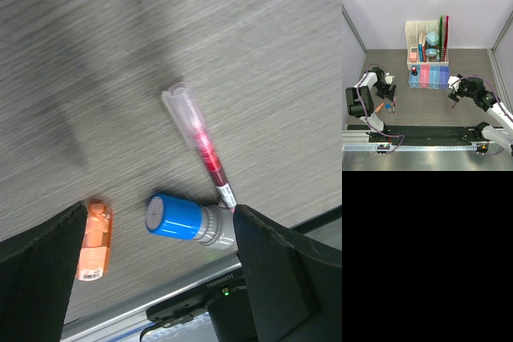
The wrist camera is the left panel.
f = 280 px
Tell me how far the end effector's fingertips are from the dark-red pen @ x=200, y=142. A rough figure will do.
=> 0.04 meters.
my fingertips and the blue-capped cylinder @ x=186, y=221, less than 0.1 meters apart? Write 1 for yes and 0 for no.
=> 1
